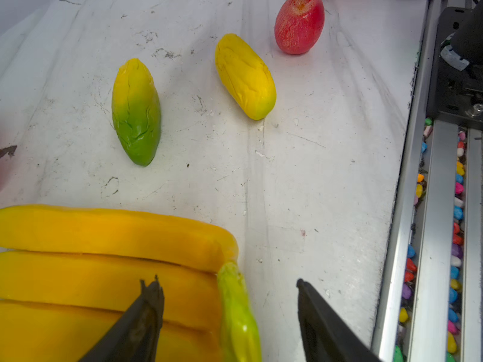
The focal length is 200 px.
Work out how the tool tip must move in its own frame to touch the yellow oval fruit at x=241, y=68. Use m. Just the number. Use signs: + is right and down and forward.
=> +0.014, -0.088, +0.186
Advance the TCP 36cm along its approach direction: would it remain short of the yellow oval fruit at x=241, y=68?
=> No.
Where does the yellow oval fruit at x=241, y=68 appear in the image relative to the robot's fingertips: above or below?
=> Above.
